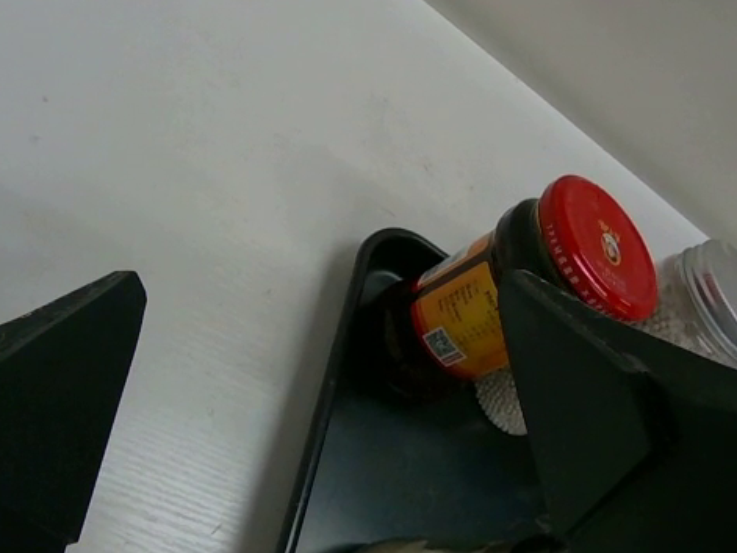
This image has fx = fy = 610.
### Which one is the hand closer to, the red-capped jar seen at (437, 326) or the silver-lidded jar seen at (715, 310)?
red-capped jar

